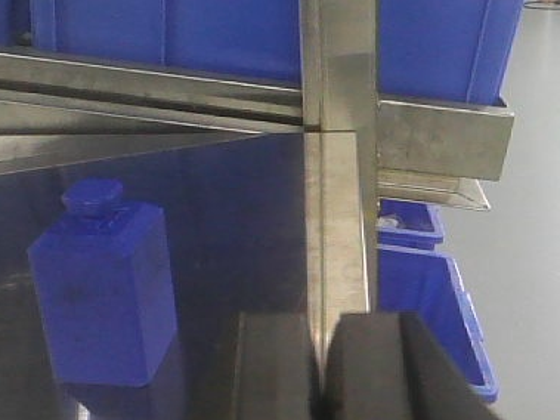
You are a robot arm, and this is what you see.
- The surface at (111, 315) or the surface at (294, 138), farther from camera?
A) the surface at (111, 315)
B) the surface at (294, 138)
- B) the surface at (294, 138)
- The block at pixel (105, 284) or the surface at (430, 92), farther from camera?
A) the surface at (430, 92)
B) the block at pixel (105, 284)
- A) the surface at (430, 92)
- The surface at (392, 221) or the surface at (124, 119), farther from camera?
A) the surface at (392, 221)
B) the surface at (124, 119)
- A) the surface at (392, 221)
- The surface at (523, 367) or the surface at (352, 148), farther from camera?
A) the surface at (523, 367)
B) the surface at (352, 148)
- A) the surface at (523, 367)
